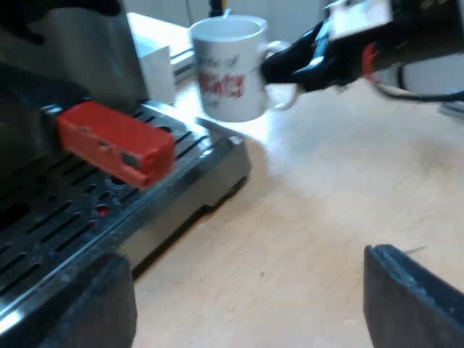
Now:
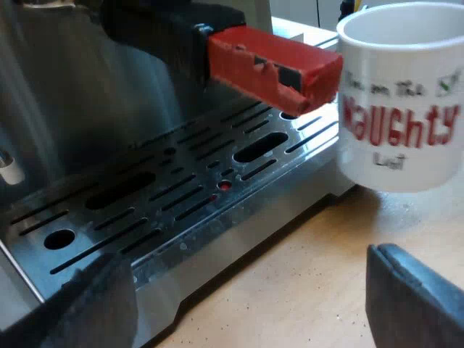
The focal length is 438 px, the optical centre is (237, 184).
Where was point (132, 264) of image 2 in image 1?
[13, 304]
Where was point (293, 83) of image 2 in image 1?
[133, 163]
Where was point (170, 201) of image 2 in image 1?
[48, 232]
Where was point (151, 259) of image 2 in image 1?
[34, 295]
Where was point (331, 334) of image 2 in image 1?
[210, 333]
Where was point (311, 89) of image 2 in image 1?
[150, 168]
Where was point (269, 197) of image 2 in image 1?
[146, 217]
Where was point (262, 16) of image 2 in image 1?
[127, 35]
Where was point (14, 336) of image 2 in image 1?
on the gripper
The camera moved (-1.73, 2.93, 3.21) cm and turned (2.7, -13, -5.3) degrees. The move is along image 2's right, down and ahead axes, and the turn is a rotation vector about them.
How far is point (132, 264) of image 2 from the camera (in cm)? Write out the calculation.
In image 1: (13, 304)
Lens distortion: small
Corrected for the turn = (13, 304) rotated by (-2.7, 13, 5.3) degrees = (115, 300)
Disparity in y = 300 - 264 = 36 px
Pixels from centre = 300 - 184 = 116 px
Depth = (focal length * move down - pixels from centre * move ahead) / disparity = (438 * 2.93 - 116 * 3.21) / 36 = (1283.34 - 372.36) / 36 = 910.98 / 36 = 25.3 cm
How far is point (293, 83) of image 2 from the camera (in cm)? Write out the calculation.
In image 1: (133, 163)
Lens distortion: small
Corrected for the turn = (133, 163) rotated by (-2.7, 13, 5.3) degrees = (236, 179)
Disparity in y = 179 - 83 = 96 px
Pixels from centre = 179 - 184 = -5 px
Depth = (focal length * move down - pixels from centre * move ahead) / disparity = (438 * 2.93 - (-5) * 3.21) / 96 = (1283.34 - (-16.05)) / 96 = 1299.39 / 96 = 13.5 cm
